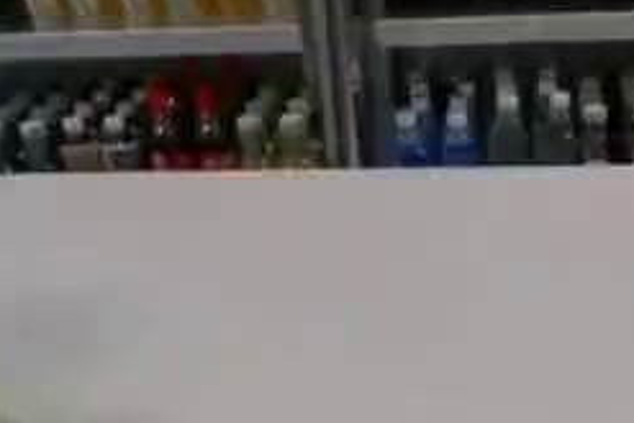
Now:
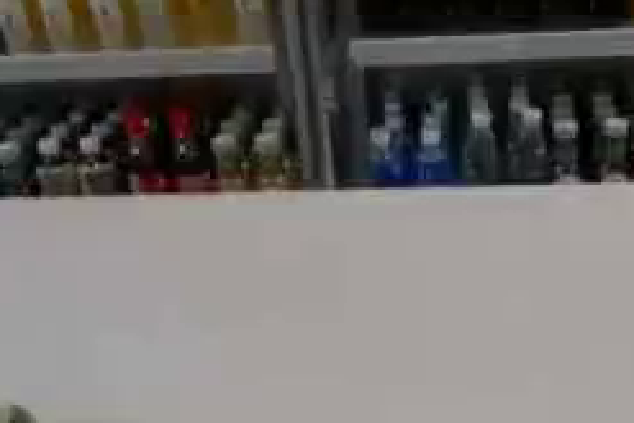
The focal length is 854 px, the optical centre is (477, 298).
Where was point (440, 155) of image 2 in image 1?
[466, 137]
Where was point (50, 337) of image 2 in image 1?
[61, 310]
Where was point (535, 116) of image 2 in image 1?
[563, 99]
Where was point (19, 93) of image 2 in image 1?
[44, 71]
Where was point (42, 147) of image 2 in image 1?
[67, 125]
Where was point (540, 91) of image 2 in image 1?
[569, 73]
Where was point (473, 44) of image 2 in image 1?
[501, 25]
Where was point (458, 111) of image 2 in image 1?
[484, 93]
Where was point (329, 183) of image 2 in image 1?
[353, 165]
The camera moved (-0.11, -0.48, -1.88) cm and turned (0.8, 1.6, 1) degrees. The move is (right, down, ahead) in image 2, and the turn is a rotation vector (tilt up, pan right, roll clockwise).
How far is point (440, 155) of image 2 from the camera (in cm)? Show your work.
In image 1: (466, 137)
Lens distortion: small
Without the rotation = (466, 137) rotated by (-0.8, -1.6, -1) degrees = (439, 150)
Parallax in y = 150 - 155 = -5 px, too small to triangulate
Depth by eye ≈ 137.3 cm
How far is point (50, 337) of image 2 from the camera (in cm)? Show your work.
In image 1: (61, 310)
Lens distortion: small
Without the rotation = (61, 310) rotated by (-0.8, -1.6, -1) degrees = (31, 330)
Parallax in x = 31 - 50 = -19 px
Pixels from centre = 31 - 477 = -446 px
Depth = (focal length * move right - pixels from centre * move ahead) / parallax = (854 * (-0.11) - (-446) * (-1.88)) / (-19) = (-93.94 - 838.48) / (-19) = -932.42 / (-19) = 49.1 cm
